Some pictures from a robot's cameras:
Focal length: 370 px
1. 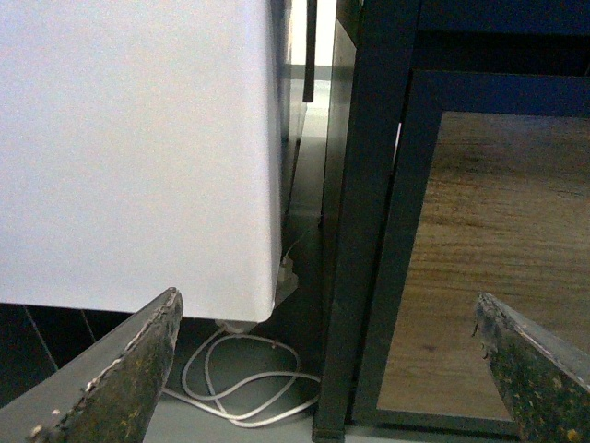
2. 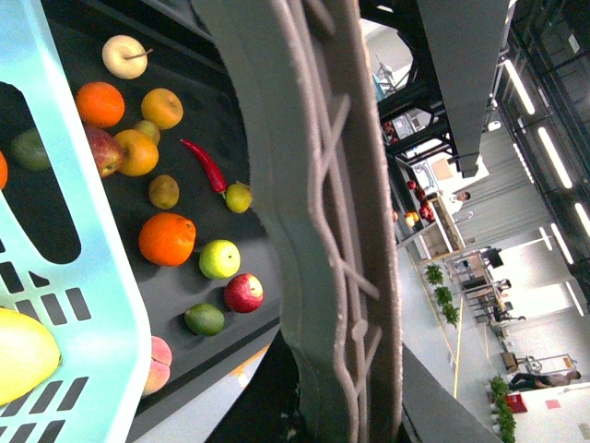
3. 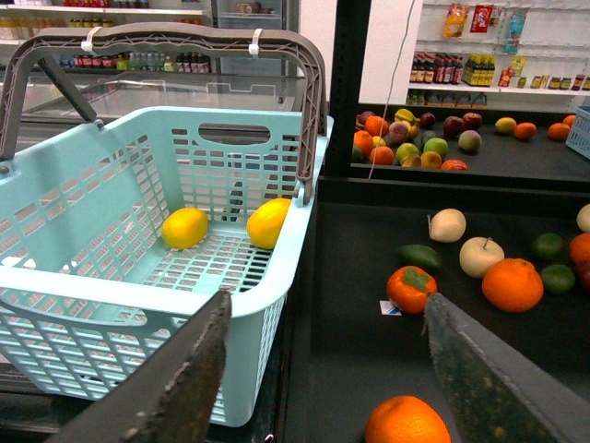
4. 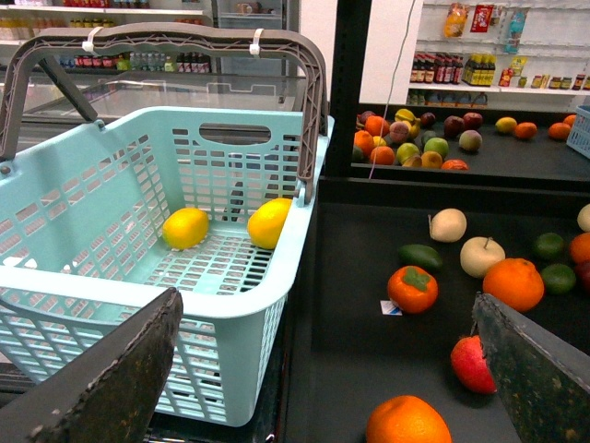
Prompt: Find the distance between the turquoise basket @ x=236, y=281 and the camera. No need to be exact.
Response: 0.49m

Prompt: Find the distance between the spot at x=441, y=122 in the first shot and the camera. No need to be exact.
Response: 0.31m

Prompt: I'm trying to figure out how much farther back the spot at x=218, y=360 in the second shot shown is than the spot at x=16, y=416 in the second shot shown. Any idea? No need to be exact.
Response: 0.43m

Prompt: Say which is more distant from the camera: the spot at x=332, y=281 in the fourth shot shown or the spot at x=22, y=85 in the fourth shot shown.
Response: the spot at x=332, y=281 in the fourth shot shown

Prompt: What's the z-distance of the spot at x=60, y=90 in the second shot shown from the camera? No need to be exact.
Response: 0.20m

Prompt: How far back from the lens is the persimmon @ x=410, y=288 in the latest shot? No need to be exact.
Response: 0.65m

